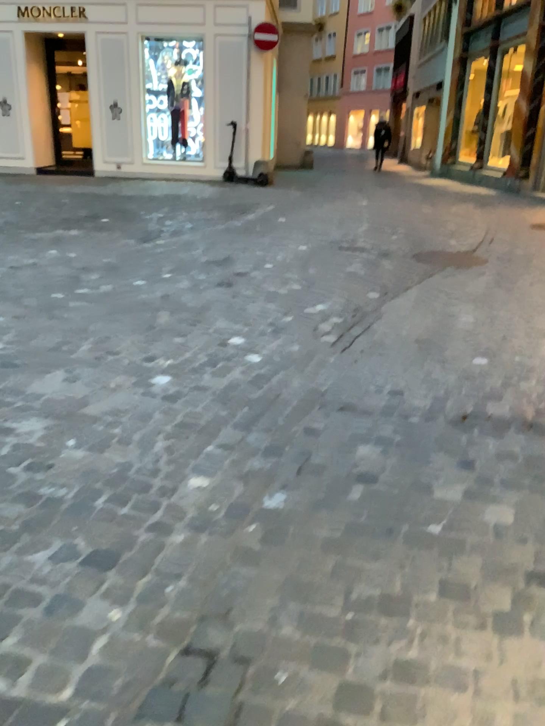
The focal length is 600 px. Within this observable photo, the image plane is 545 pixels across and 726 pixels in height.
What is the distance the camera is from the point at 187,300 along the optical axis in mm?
4383

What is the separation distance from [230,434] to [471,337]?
72.7 inches

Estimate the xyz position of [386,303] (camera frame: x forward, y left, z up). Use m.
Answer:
(4.46, -0.85, 0.38)

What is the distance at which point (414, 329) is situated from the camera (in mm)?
3887

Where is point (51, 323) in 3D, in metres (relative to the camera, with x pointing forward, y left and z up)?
(3.87, 1.41, 0.20)

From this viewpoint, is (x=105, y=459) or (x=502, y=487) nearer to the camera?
(x=502, y=487)

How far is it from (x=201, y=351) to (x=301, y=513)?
160 cm

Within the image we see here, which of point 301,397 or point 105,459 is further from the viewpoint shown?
point 301,397

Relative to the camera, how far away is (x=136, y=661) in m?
1.48

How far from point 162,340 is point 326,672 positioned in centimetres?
245

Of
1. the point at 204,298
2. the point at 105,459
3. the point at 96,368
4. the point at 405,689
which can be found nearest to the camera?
the point at 405,689

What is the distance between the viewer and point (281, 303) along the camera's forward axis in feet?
14.5

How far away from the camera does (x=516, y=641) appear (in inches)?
59.0

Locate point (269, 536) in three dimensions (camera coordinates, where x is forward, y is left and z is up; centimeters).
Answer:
(192, 1, -58)

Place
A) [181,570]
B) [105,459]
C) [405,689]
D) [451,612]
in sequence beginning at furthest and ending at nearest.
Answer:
[105,459] → [181,570] → [451,612] → [405,689]

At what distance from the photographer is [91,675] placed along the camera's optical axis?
1.44 m

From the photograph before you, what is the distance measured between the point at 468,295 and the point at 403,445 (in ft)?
8.27

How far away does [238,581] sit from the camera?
1.73m

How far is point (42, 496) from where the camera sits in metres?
2.08

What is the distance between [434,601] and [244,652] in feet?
1.74

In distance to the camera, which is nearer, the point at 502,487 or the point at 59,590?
the point at 59,590

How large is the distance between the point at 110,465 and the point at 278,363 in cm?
128

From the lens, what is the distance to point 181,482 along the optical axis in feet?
7.24
